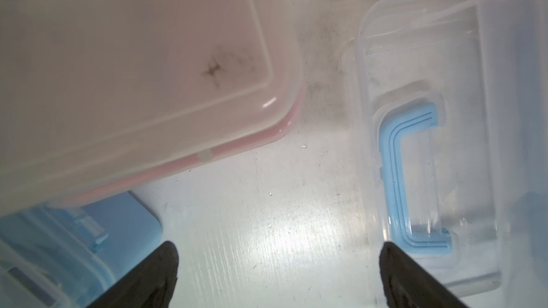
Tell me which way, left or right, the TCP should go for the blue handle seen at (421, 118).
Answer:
The blue handle seen at (421, 118)? right.
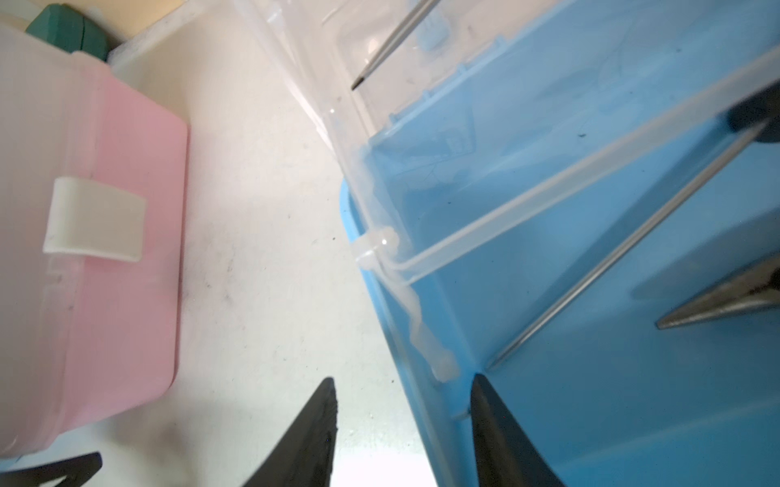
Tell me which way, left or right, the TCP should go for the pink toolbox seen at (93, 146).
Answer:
The pink toolbox seen at (93, 146)? left.
